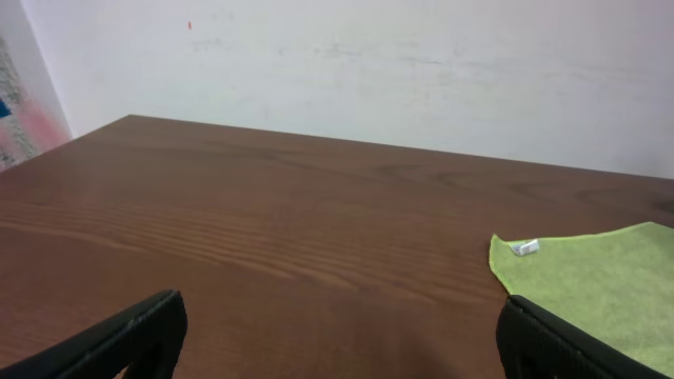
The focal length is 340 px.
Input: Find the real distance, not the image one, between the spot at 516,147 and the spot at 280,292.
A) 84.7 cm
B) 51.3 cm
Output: B) 51.3 cm
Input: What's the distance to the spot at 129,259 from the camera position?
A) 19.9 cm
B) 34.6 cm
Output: B) 34.6 cm
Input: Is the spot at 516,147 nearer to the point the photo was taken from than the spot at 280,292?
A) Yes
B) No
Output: B) No
